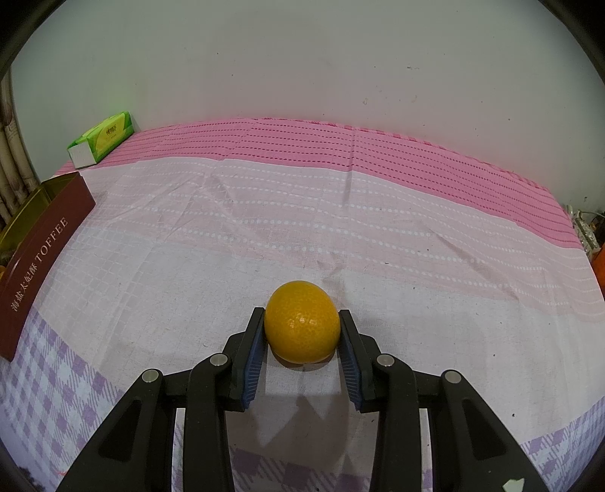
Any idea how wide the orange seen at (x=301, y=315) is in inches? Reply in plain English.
I'd put it at 1.3 inches.
